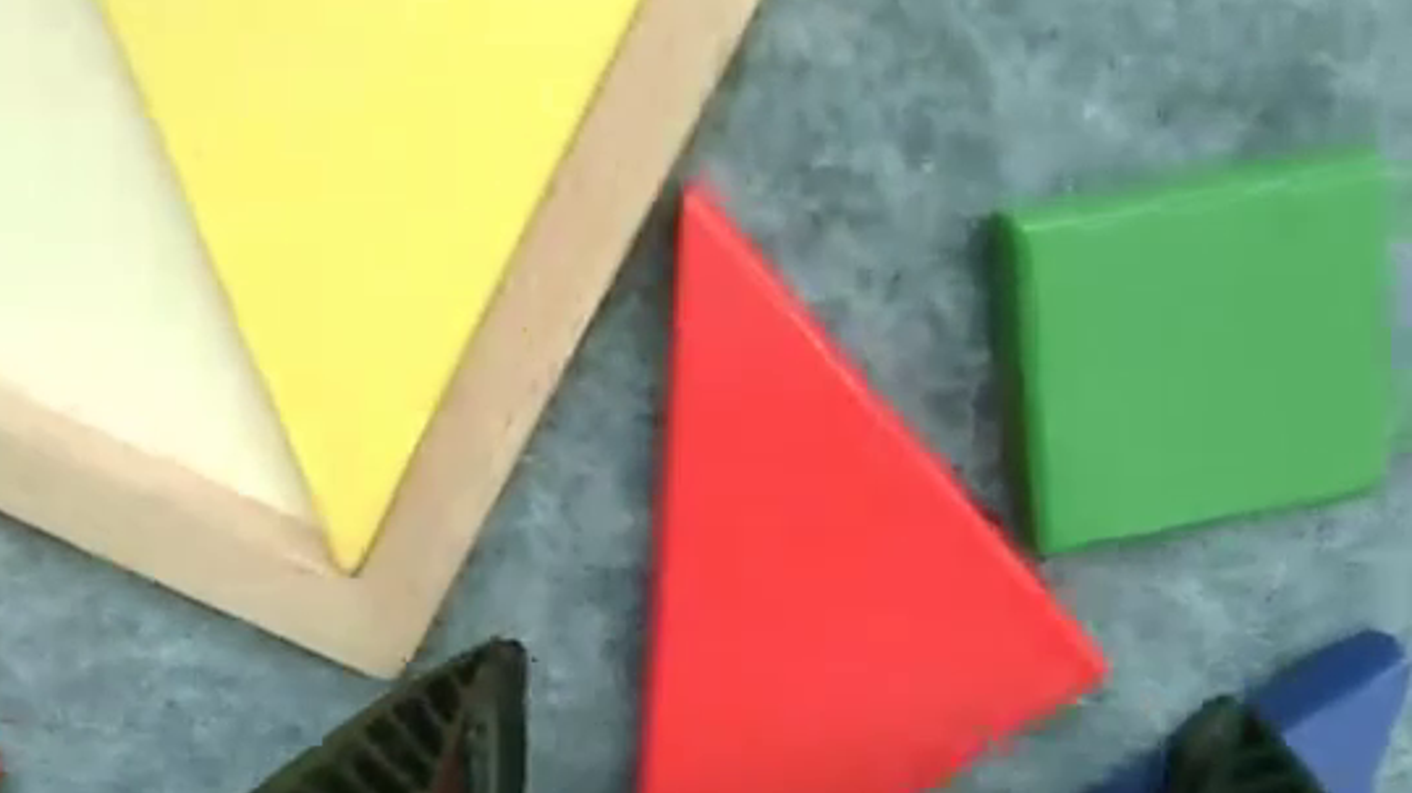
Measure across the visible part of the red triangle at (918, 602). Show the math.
Real size ≈ 4.1 cm
Endpoints: (651, 584), (1067, 613)
Size in the image = √((1067 − 651)² + (613 − 584)²) = 417 px
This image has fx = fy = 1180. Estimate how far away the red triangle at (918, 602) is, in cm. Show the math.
Depth = focal length × real size / size in the image = 1180 × 4.1 / 417 = 11.6 cm
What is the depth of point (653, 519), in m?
0.129
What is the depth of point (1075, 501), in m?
0.116
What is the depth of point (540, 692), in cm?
13.7
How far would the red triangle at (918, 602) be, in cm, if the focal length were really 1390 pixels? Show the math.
Depth = focal length × real size / size in the image = 1390 × 4.1 / 417 = 13.7 cm
